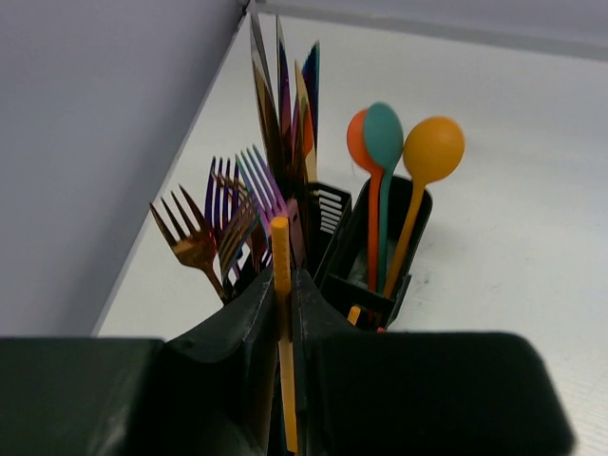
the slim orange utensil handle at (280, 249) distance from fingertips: 45mm
